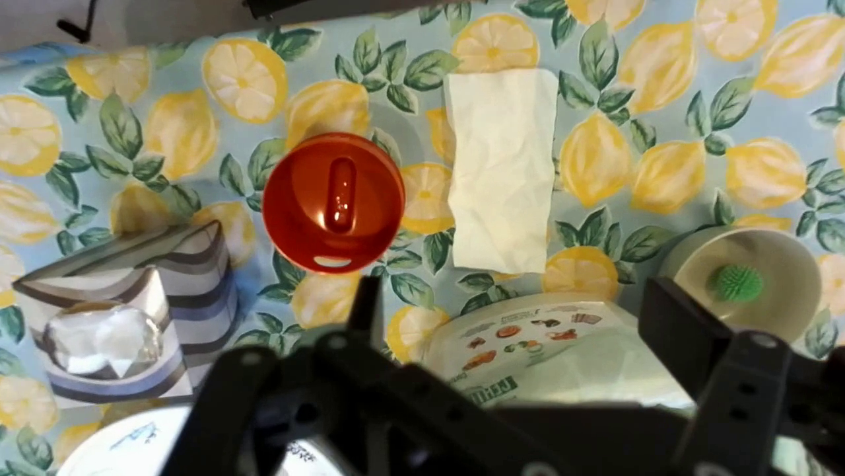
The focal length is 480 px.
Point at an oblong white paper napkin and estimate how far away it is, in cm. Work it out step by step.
Pixel: (504, 172)
Opposite edges: (501, 71), (501, 272)
Size in pixels = 272 - 71 = 201 px
Actual size ≈ 18.8 cm
Depth = focal length * actual size / size in pixels = 480 * 18.8 / 201 = 44.9 cm
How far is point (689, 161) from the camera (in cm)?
47.5
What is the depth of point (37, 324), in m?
0.369
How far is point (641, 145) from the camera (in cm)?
47.0
